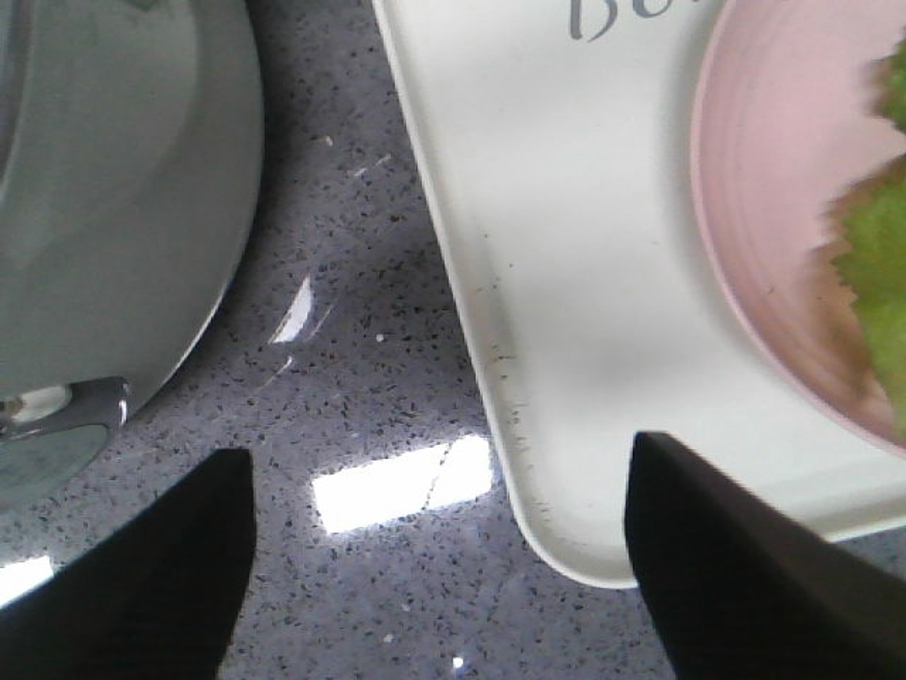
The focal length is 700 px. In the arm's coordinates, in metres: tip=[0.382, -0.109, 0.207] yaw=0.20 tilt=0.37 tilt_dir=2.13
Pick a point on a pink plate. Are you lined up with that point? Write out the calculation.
Pink plate: pixel (790, 138)
Going straight down, the gripper lands at: (475, 386)
Gap right in the picture ≈ 0.105 m
Gap up in the picture ≈ 0.087 m
Picture right, in the arm's axes = (cos(yaw), sin(yaw)) = (cos(0.20), sin(0.20)) = (0.980, 0.199)
Picture up, in the arm's axes = (-sin(yaw), cos(yaw)) = (-0.199, 0.980)
Move = gap right * picture right + gap up * picture up = 0.105 * (0.980, 0.199) + 0.087 * (-0.199, 0.980) = (0.086, 0.106) m
Goal = tip + move = (0.382, -0.109) + (0.086, 0.106) = (0.468, -0.003) m
Length of the move = sqrt(0.086^2 + 0.106^2) = 0.136 m
Lined up (within 0.02 m)? 0.136 >= 0.02, so no
